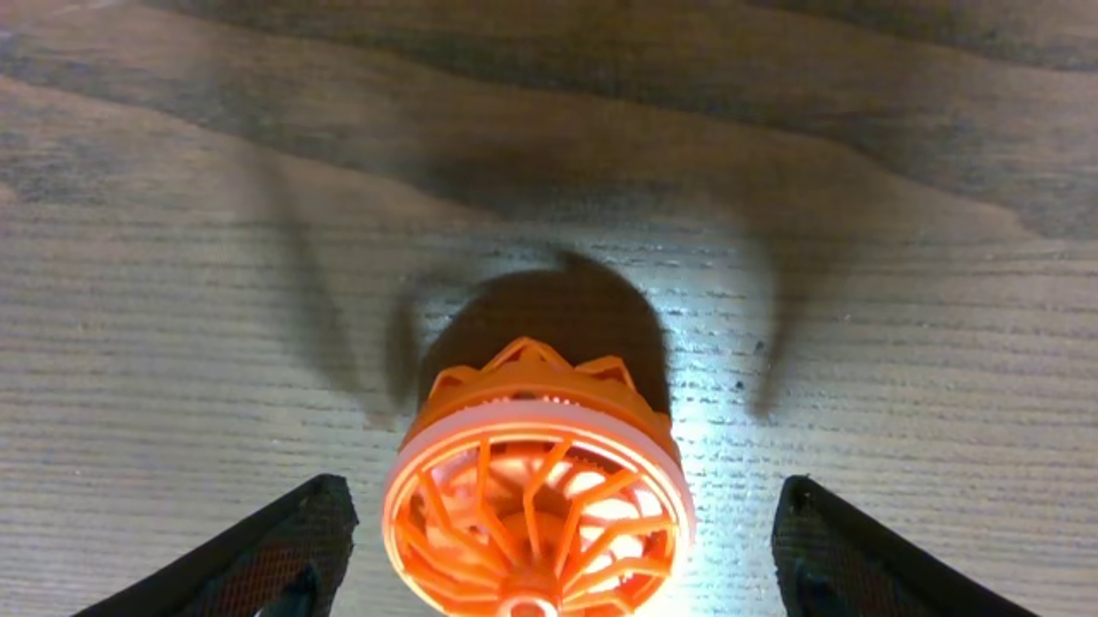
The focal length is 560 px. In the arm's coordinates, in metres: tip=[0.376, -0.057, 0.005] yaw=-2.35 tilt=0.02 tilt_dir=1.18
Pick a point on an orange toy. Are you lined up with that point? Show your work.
Orange toy: at (539, 515)
Where the gripper would land: (547, 505)
Offset right in the image ≈ -0.001 m
Offset up in the image ≈ 0.008 m
Image right, in the arm's axes = (cos(yaw), sin(yaw)) = (cos(-2.35), sin(-2.35)) = (-0.703, -0.711)
Image up, in the arm's axes = (-sin(yaw), cos(yaw)) = (0.711, -0.703)
Move = offset right * image right + offset up * image up = -0.001 * (-0.703, -0.711) + 0.008 * (0.711, -0.703) = (0.006, -0.005) m
New position = tip + move = (0.376, -0.057) + (0.006, -0.005) = (0.382, -0.062) m
Distance to move = sqrt(0.006^2 + (-0.005)^2) = 0.008 m
Lined up (within 0.02 m)? 0.008 < 0.02, so yes
